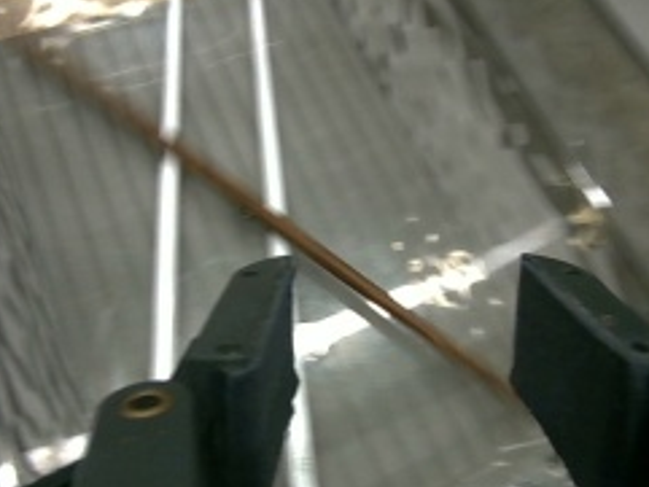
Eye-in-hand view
The spot at (354, 334) and the spot at (631, 477): which of them is farther from the lens? Answer in JSON.
=> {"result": "spot at (354, 334)"}
I need the depth offset of the spot at (445, 71) relative to the spot at (160, 275), please. (in centimeters) Answer in JSON.
=> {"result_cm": 5}
Estimate the distance from the camera to the spot at (464, 186). (in centimeters) Answer in JSON.
=> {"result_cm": 23}
How far does the spot at (200, 138) sit from the spot at (354, 334)? (in centimeters) Answer in JSON.
=> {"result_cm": 10}
Does the gap between the lens and the spot at (200, 138) exceed 40 cm? Answer in JSON.
=> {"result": false}
